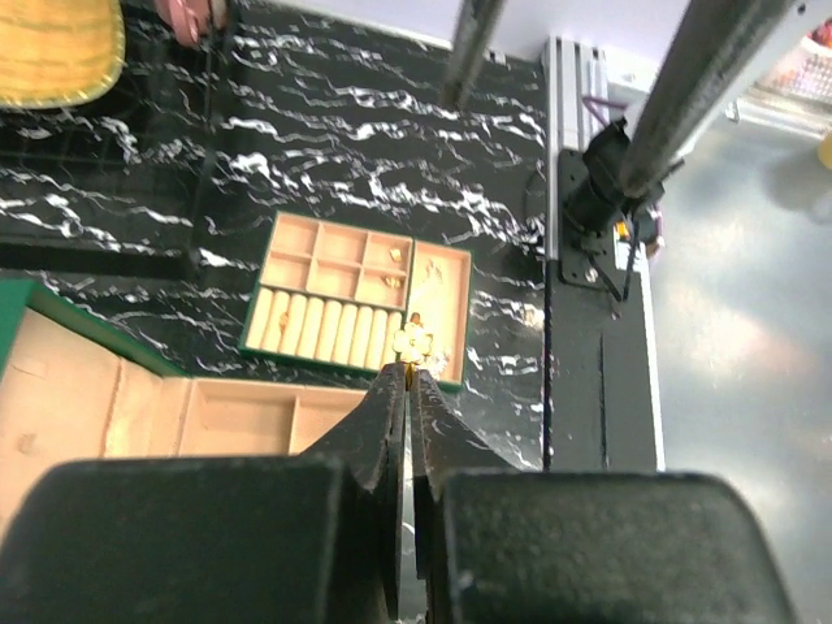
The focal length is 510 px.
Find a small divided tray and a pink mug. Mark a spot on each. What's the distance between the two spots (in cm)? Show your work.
Small divided tray: pixel (339, 286), depth ≈ 52.2 cm
Pink mug: pixel (186, 26), depth ≈ 55.3 cm
Gap across the image ≈ 33.8 cm
Depth gap = 55.3 − 52.2 = 3.1 cm
Total distance = √(gap across the image² + depth gap²) = √(33.8² + 3.1²) = 33.9 cm
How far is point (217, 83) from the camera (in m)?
0.548
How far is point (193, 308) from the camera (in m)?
0.490
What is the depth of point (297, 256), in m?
0.517
